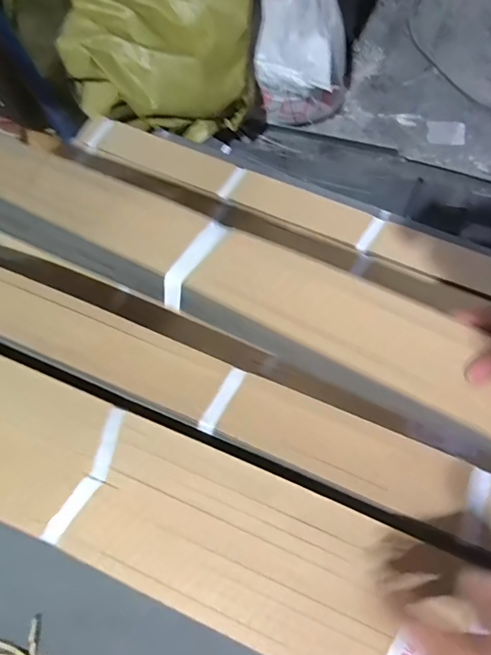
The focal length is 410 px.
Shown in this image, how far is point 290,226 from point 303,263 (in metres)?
0.366

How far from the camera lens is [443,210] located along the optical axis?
987 millimetres

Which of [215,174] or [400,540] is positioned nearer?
[400,540]

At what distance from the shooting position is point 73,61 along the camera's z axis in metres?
0.867

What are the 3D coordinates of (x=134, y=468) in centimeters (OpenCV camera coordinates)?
(-13.7, 17.5, 52.3)

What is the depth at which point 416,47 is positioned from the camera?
47.98 inches

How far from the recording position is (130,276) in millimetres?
454

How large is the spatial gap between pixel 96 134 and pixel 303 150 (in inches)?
21.53

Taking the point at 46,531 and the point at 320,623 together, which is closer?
the point at 320,623

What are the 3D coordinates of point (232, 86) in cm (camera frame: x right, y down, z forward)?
(-2.7, -54.4, 94.9)

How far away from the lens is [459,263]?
0.707 m

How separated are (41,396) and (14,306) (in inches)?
5.80

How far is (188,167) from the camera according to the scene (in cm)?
84.8

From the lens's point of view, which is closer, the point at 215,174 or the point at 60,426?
the point at 60,426

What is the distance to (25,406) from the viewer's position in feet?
1.837

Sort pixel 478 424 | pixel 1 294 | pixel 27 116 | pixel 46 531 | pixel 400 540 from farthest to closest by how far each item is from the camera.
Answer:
pixel 27 116, pixel 1 294, pixel 46 531, pixel 400 540, pixel 478 424

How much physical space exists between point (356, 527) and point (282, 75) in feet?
3.056

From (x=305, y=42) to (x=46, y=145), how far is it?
2.241 ft

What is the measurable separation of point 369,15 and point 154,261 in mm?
1298

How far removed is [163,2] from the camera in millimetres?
883

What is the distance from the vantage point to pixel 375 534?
1.515ft

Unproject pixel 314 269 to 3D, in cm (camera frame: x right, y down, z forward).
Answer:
(7.2, -6.0, 42.4)

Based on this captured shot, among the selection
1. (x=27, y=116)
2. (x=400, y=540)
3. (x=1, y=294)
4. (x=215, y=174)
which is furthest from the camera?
(x=27, y=116)
